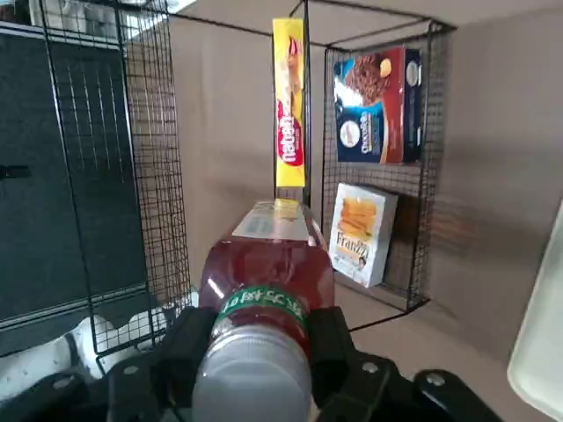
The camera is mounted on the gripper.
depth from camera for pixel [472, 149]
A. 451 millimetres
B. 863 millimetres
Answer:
A
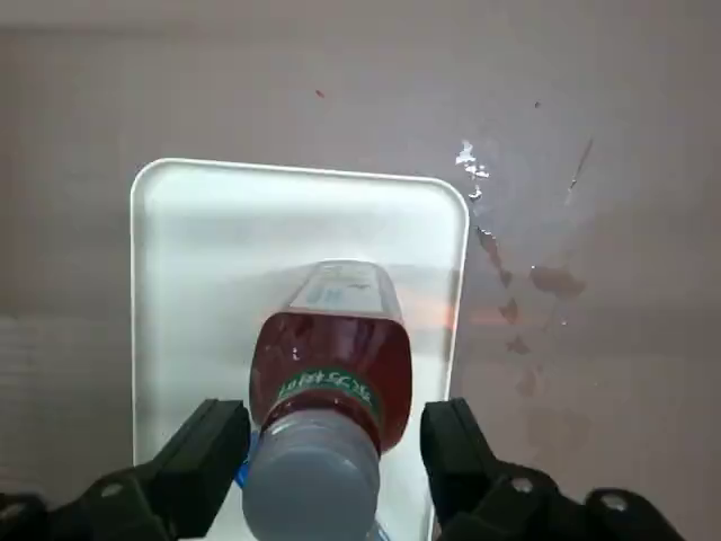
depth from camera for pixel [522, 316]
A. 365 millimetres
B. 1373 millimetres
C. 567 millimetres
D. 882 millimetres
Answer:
A
